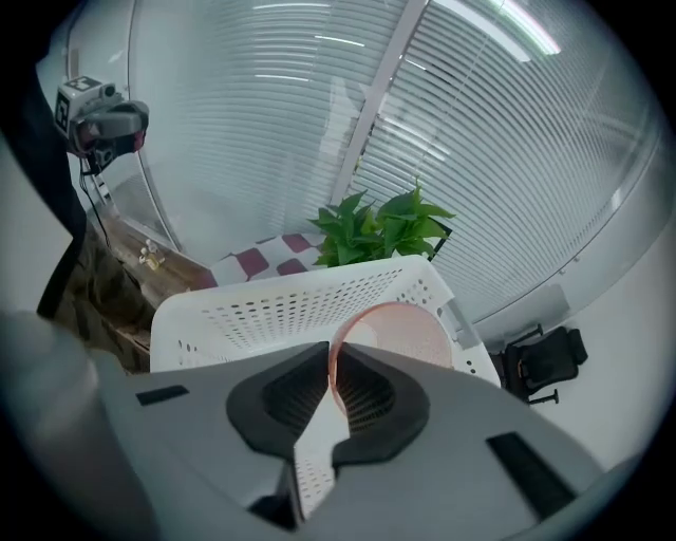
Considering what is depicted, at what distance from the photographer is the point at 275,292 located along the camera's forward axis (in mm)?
160

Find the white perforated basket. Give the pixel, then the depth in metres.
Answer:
(254, 310), 0.167 metres

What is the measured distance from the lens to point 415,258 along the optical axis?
24.4 centimetres

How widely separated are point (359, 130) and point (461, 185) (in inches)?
12.31

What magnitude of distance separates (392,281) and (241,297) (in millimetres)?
233

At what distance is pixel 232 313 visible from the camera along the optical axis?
152 mm

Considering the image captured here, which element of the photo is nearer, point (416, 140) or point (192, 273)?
point (416, 140)

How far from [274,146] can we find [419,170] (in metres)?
0.421

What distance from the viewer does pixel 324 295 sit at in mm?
212

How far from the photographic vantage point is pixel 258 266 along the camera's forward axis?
401mm

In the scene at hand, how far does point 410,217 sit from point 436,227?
3.36 inches

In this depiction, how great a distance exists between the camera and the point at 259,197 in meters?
0.534

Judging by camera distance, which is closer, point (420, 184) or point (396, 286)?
point (396, 286)

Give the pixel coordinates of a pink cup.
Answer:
(399,330)

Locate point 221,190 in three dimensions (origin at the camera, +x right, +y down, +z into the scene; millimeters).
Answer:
(-474, -312, 540)

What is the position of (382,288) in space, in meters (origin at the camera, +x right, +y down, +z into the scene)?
(0.084, 0.041, 0.280)

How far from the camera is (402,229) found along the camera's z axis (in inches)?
10.73

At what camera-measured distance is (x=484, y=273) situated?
547 millimetres
